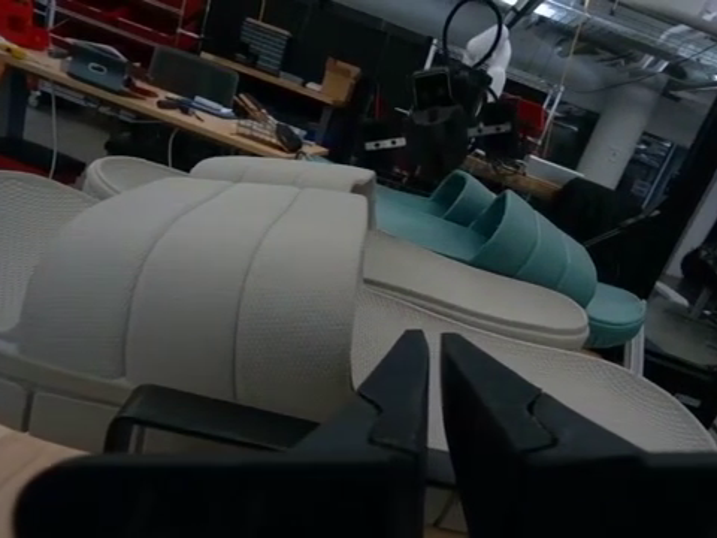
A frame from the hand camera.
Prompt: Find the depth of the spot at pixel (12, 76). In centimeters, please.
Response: 271.9 cm

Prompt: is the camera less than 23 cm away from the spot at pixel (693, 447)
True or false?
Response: true

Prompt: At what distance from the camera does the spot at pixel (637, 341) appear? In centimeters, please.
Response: 70.3 cm

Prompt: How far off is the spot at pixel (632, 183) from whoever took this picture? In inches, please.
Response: 183.8 in

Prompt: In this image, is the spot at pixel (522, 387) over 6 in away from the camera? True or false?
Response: false

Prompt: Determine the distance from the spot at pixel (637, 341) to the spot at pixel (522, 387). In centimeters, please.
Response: 74.9 cm

